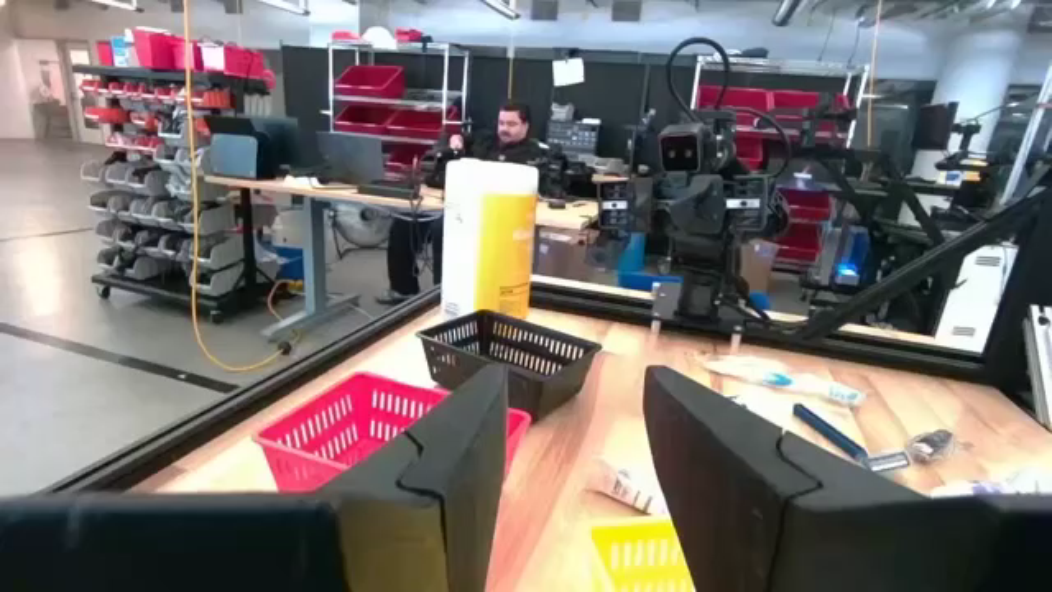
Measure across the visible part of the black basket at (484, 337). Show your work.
Physical size ≈ 16.4 cm
Opposite edges: (419, 336), (581, 386)
Size in pixels = √((581 − 419)² + (386 − 336)²) = 170 px
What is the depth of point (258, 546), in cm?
3.5
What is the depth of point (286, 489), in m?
0.330
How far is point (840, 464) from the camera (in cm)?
6.4
